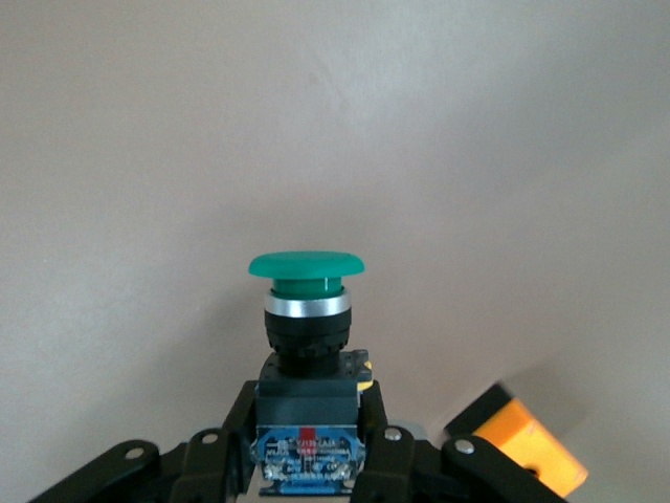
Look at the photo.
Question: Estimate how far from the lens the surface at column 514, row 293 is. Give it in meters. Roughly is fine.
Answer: 0.36 meters

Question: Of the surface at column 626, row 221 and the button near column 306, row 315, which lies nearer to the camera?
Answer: The button near column 306, row 315

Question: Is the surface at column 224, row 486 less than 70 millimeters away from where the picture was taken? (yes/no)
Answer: No

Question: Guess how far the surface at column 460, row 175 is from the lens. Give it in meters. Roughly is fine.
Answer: 0.33 meters

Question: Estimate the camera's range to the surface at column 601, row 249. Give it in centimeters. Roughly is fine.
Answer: 35 centimeters

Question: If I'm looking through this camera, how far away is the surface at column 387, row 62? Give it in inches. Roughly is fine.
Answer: 12 inches

